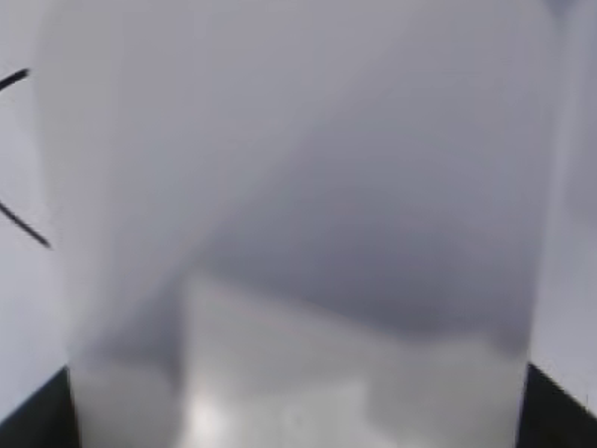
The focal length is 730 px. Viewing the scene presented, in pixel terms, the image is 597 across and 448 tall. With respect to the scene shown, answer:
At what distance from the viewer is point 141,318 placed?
94 millimetres

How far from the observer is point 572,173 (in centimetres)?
18.8

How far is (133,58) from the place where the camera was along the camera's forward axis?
8.3cm

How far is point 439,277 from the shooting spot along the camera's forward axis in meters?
0.091

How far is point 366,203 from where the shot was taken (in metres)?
0.088

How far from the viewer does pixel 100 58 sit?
0.274 ft

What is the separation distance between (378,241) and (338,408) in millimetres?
24

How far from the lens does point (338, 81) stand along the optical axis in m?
0.084

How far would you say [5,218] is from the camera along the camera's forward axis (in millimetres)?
218

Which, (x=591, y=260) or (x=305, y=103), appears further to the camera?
(x=591, y=260)

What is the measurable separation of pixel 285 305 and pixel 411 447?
0.089ft

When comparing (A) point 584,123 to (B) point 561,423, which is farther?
(A) point 584,123

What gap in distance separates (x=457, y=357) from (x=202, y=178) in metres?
0.040

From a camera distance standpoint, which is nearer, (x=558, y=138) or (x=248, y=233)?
(x=248, y=233)

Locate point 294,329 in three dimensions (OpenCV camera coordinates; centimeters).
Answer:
(0.0, 1.4, 9.4)

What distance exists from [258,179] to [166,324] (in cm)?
2.3

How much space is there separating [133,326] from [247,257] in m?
0.018

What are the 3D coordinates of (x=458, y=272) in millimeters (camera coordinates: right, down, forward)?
(20, 6, 91)

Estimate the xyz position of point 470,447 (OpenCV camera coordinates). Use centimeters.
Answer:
(2.4, 3.1, 9.9)

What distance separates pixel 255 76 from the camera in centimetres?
8.4
